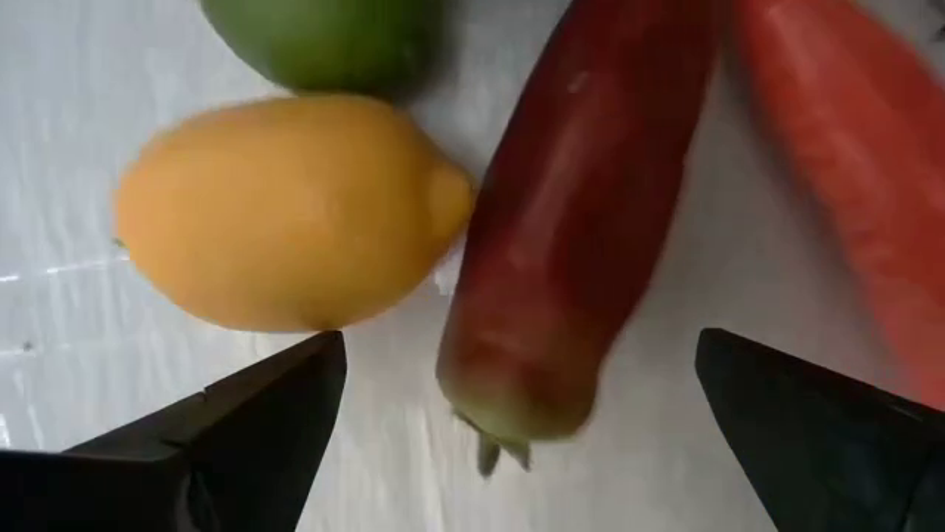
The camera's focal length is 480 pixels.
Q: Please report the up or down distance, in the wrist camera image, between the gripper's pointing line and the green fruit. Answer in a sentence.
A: The up/down offset of the green fruit from the tool axis, in the gripper's own frame, is 6.5 centimeters up.
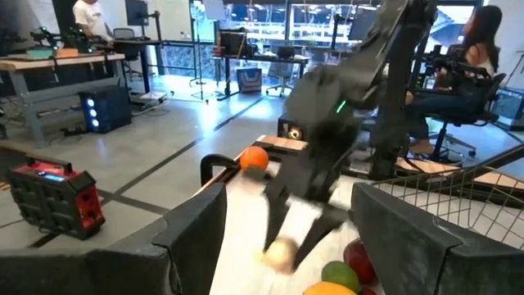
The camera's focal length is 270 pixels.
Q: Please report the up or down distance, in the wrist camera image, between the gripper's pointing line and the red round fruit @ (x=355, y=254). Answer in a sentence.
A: The up/down offset of the red round fruit @ (x=355, y=254) from the tool axis, in the gripper's own frame, is 21.9 centimeters down.
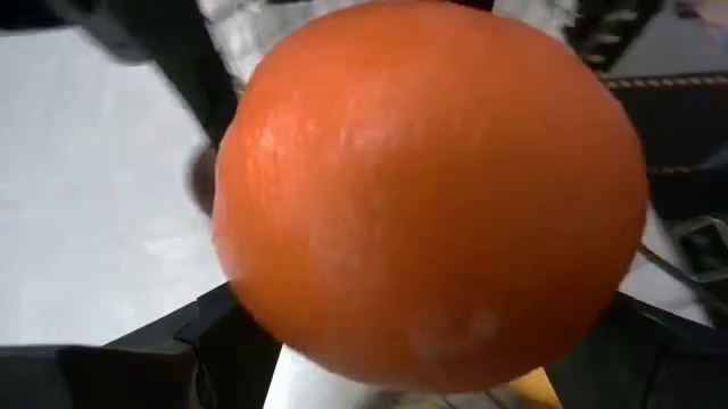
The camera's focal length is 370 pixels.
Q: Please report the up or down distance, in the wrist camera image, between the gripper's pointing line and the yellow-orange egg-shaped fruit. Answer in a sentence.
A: The up/down offset of the yellow-orange egg-shaped fruit from the tool axis, in the gripper's own frame, is 3.6 centimeters up.
